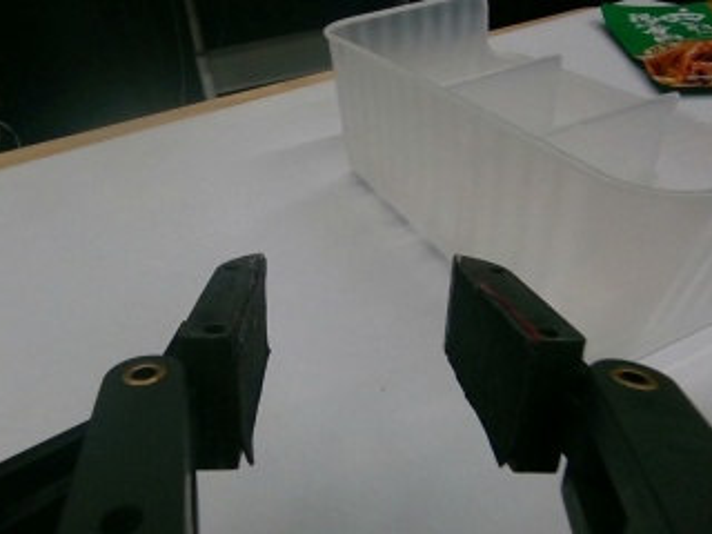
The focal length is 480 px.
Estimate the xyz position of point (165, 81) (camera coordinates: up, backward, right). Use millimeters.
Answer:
(598, -1490, -612)

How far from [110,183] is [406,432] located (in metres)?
0.28

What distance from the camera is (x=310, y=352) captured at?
0.21 meters

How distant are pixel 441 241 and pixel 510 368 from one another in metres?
0.17

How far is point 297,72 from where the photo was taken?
1692 millimetres

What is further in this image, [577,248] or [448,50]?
[448,50]

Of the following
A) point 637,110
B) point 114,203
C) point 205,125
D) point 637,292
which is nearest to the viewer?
point 637,292

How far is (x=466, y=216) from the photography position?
0.721 ft

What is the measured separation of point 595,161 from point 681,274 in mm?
107

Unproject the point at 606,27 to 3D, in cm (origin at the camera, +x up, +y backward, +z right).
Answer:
(26.7, -56.3, 27.8)

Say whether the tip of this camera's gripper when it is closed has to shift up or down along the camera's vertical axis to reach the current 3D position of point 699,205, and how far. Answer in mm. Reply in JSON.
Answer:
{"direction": "up", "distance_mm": 23}

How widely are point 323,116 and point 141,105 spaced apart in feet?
4.38

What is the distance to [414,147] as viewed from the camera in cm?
23.6

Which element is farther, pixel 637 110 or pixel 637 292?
pixel 637 110

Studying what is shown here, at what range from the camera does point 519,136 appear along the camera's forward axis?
6.65 inches

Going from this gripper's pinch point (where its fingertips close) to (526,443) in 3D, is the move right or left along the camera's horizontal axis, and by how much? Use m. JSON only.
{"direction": "right", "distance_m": 0.027}

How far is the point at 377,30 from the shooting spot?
11.94 inches

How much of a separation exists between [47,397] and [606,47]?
567 millimetres

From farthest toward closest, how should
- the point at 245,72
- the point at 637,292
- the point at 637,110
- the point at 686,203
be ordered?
1. the point at 245,72
2. the point at 637,110
3. the point at 637,292
4. the point at 686,203

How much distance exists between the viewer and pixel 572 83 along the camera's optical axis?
0.30 meters

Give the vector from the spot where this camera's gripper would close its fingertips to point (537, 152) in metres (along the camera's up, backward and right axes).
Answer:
(0.044, -0.052, 0.060)

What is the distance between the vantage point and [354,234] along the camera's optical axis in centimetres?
28.0

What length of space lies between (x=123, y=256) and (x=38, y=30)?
157.7 cm

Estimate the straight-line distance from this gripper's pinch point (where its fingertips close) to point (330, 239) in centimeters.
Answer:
16.6

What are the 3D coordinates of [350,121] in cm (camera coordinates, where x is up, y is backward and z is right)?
(8.8, -29.2, -0.4)

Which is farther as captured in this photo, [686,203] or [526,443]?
[686,203]

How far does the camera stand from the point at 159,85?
58.62 inches
